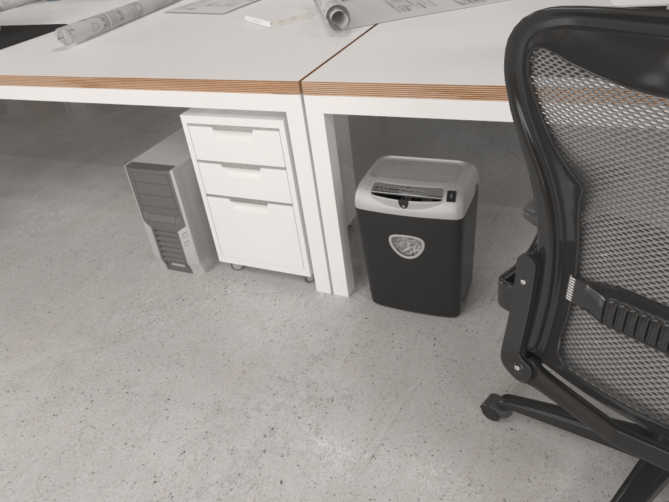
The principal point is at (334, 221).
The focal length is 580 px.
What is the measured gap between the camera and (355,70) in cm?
166

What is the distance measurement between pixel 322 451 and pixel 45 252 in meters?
1.67

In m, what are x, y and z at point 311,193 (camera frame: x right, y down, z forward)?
(-0.07, -0.09, 1.83)

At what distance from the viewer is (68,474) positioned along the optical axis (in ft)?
4.99

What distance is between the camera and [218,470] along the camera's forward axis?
1477 millimetres

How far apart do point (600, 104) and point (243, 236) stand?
1.47 metres

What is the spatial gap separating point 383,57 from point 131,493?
54.1 inches

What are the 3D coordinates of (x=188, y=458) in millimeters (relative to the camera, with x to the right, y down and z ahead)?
(-384, 622, 1520)

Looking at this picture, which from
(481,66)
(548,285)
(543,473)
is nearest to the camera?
(548,285)

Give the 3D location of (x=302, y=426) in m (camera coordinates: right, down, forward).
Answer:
(-0.09, 0.55, 1.56)

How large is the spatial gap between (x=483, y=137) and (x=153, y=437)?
2.15 m

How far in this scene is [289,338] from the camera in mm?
1869

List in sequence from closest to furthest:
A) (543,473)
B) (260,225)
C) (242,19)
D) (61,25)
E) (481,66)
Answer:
1. (543,473)
2. (481,66)
3. (260,225)
4. (242,19)
5. (61,25)

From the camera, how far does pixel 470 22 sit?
6.47 ft

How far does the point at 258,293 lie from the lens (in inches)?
82.5

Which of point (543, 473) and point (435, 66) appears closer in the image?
point (543, 473)

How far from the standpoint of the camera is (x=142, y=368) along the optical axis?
183 cm

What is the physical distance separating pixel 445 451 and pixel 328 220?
77 cm

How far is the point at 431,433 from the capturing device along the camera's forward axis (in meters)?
1.49

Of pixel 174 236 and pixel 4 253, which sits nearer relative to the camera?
pixel 174 236

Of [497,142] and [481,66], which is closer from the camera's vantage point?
[481,66]

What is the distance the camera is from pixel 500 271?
203 centimetres

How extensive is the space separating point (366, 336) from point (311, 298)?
0.93ft
